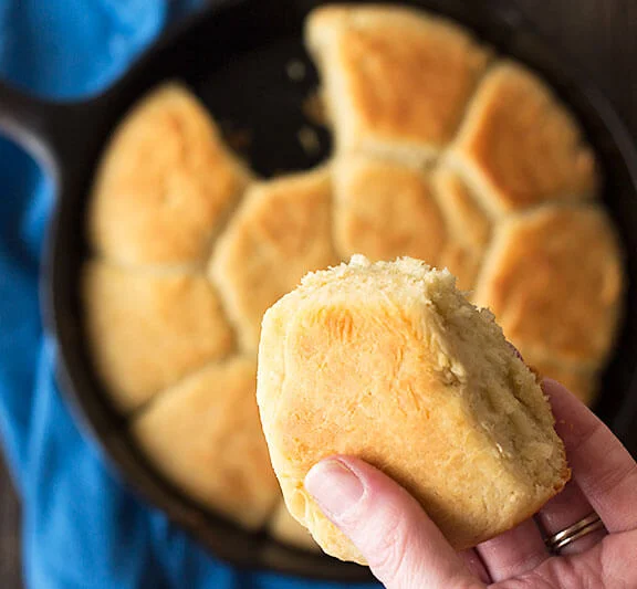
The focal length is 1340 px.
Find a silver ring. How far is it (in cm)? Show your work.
Location: (574, 533)
Opposite edges: (546, 547), (599, 518)
Size in the image = sqrt((599 - 546)**2 + (547 - 518)**2) = 60 px
Actual size ~ 1.8 cm
Distance from the camera = focal length * actual size / size in the image = 1340 * 1.8 / 60 = 40.2 cm
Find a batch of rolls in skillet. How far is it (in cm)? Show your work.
Location: (375, 200)
Opposite edges: (92, 342), (578, 134)
Size in the image = sqrt((578 - 92)**2 + (342 - 134)**2) = 529 px
Actual size ~ 20.2 cm
Distance from the camera = focal length * actual size / size in the image = 1340 * 20.2 / 529 = 51.2 cm
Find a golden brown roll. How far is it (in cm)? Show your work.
Location: (405, 400)
Opposite edges: (268, 312), (555, 493)
Size in the image = sqrt((555 - 268)**2 + (493 - 312)**2) = 339 px
Actual size ~ 8.6 cm
Distance from the camera = focal length * actual size / size in the image = 1340 * 8.6 / 339 = 34.0 cm
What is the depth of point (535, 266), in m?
0.507
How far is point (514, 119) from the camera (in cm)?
52.3
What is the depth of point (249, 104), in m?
0.538
